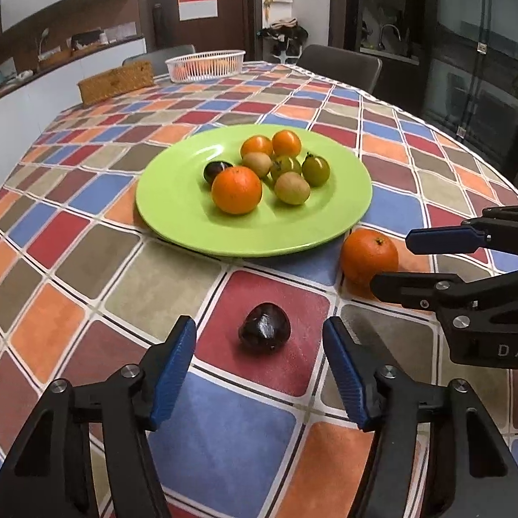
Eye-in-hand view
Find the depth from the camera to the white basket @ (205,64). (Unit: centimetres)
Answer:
60.3 cm.
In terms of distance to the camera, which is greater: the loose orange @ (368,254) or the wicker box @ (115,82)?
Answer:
The wicker box.
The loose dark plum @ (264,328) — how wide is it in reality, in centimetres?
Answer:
2.5 cm.
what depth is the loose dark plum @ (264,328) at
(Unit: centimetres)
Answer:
12.9 cm.
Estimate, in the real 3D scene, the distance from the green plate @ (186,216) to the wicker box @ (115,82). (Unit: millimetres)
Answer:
763 mm.
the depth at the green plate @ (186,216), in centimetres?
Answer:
19.9 cm.
